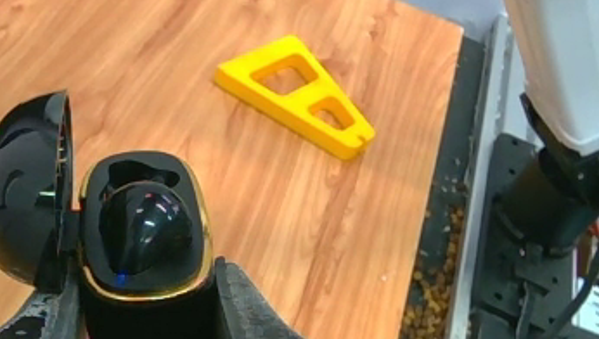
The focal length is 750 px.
Input: Tell me how far into the scene the surface at (206, 80) sits, measured from the camera.
Output: about 0.621 metres
Input: Length of the straight line joining the surface at (397, 286) and the surface at (206, 80)?
Output: about 0.226 metres
Input: Need to know the nearer one: the surface at (28, 38) or the surface at (367, 31).
Output: the surface at (28, 38)
